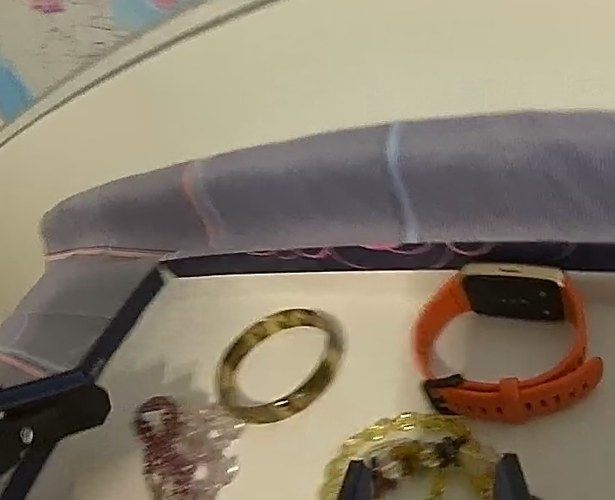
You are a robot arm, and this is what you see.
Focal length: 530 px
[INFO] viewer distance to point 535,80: 237 millimetres.
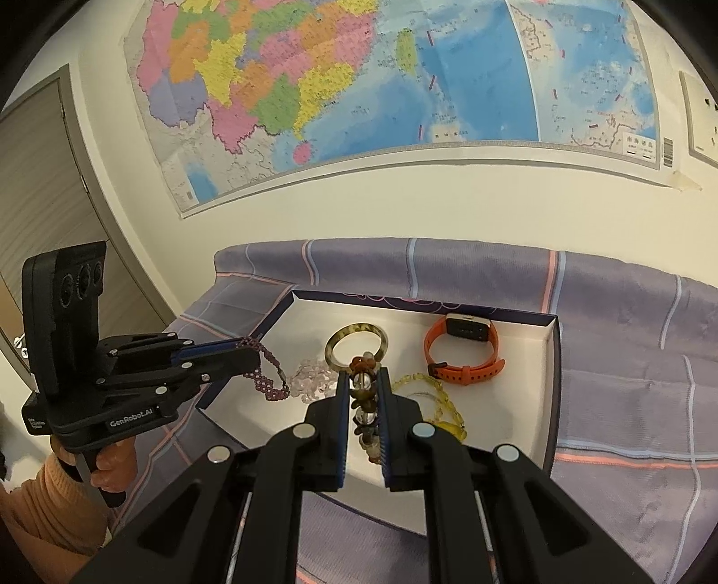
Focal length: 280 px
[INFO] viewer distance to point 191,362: 144 millimetres.
